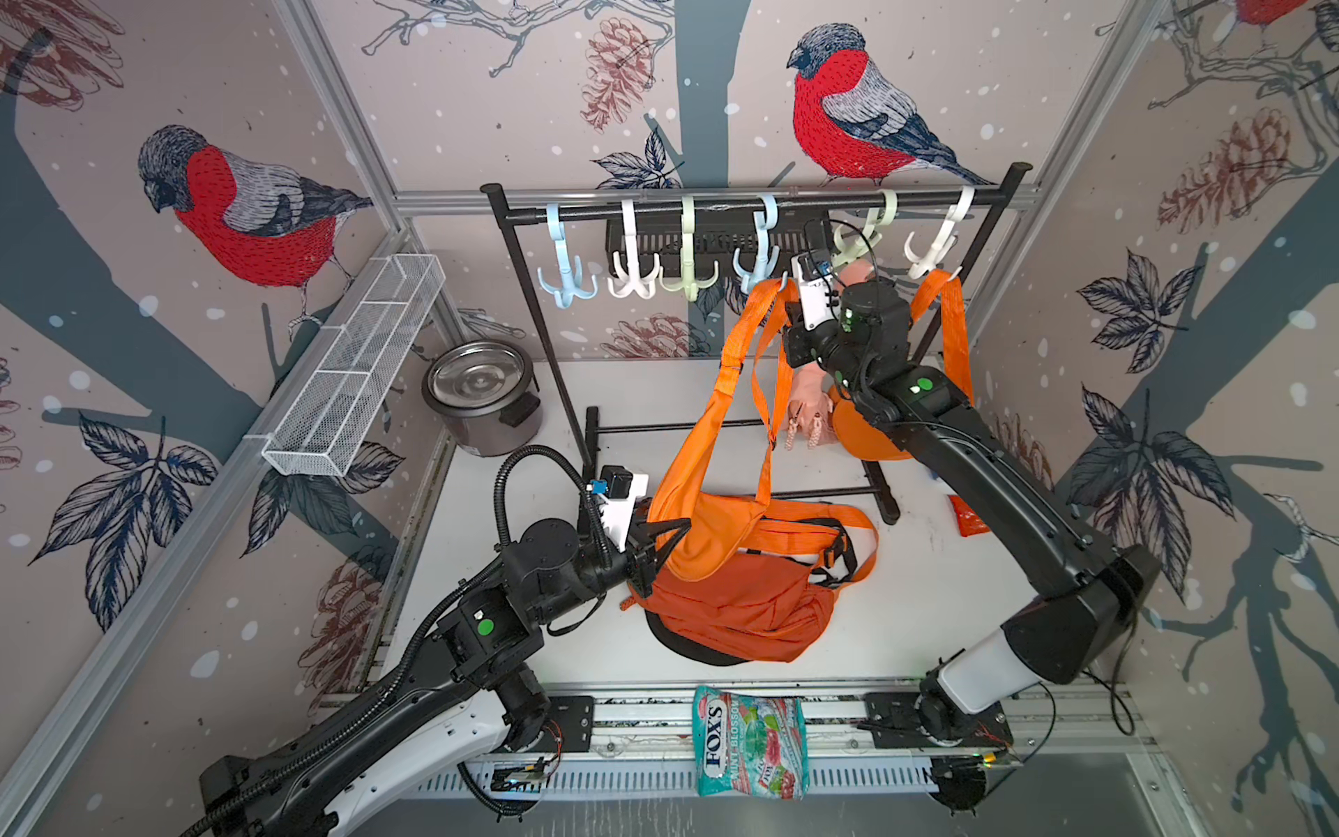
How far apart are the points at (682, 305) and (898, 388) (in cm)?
71.5
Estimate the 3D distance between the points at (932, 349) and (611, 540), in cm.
58.9
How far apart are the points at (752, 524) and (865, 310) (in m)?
0.398
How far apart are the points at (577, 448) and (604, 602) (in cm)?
41.1
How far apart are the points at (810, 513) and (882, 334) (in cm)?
53.0
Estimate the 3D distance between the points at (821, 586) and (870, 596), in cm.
9.5
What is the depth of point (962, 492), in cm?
49.4
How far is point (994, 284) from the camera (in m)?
1.079
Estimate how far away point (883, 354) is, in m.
0.527
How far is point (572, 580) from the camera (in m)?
0.485
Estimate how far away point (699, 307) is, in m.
1.178
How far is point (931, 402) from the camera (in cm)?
51.9
